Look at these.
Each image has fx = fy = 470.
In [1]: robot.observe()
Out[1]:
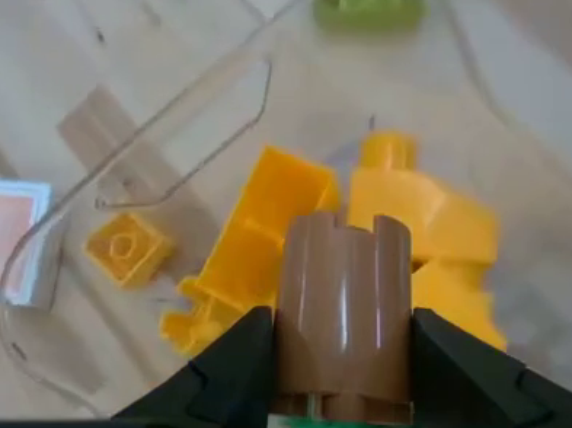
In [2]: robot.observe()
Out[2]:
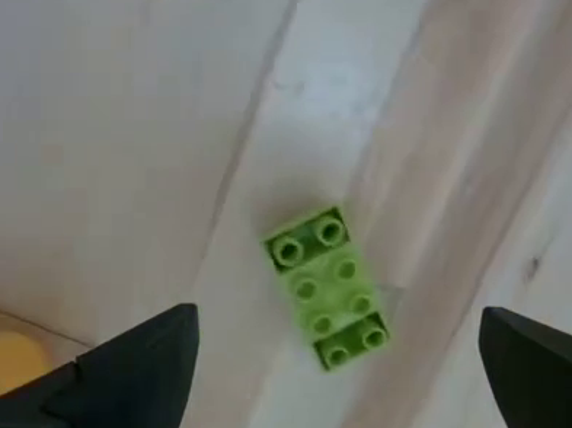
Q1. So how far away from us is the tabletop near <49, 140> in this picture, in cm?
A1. 15.6

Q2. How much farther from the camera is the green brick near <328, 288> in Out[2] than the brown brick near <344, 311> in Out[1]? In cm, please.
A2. 7.8

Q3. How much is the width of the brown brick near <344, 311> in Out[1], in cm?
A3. 2.8

